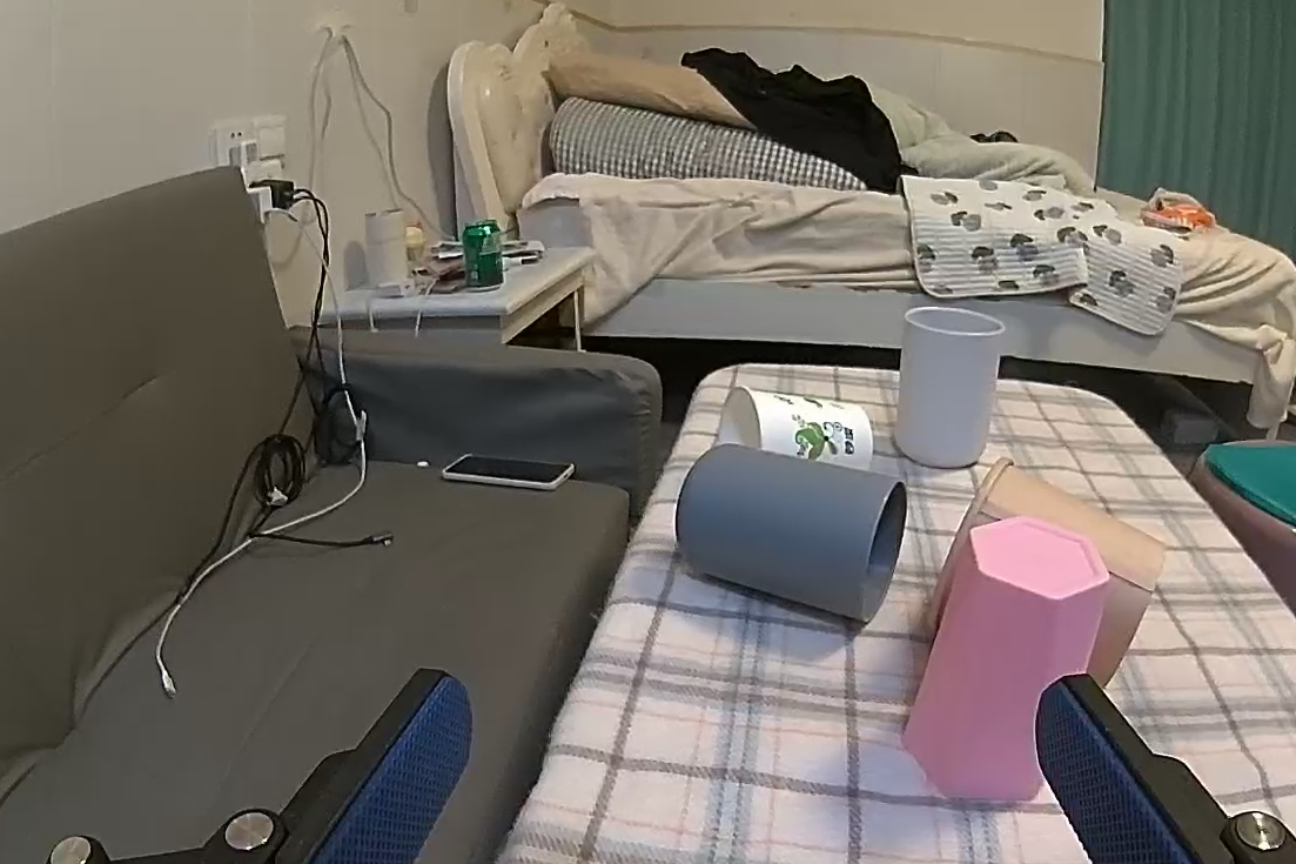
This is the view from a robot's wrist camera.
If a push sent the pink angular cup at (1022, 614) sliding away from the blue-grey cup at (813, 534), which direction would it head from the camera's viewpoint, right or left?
right
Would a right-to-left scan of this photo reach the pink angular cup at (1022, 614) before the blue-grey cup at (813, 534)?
yes
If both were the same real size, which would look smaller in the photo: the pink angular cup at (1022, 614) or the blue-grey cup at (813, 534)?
the blue-grey cup
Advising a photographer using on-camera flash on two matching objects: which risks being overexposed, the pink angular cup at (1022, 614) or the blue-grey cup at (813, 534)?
the pink angular cup
